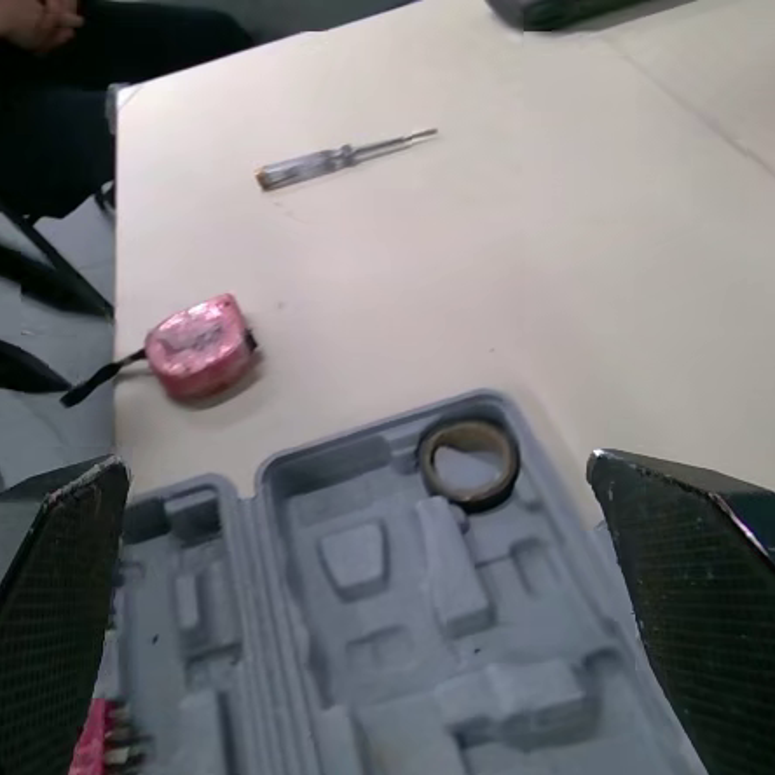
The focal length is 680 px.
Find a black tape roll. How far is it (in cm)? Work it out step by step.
Pixel: (477, 435)
Endpoints: (419, 466), (519, 466)
Size in the image = 519 − 419 = 100 px
Actual size ≈ 4.2 cm
Distance = focal length × actual size ÷ size in the image = 680 × 4.2 ÷ 100 = 28.6 cm
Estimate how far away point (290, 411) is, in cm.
35.6
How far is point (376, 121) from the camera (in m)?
0.518
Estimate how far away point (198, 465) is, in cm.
34.9
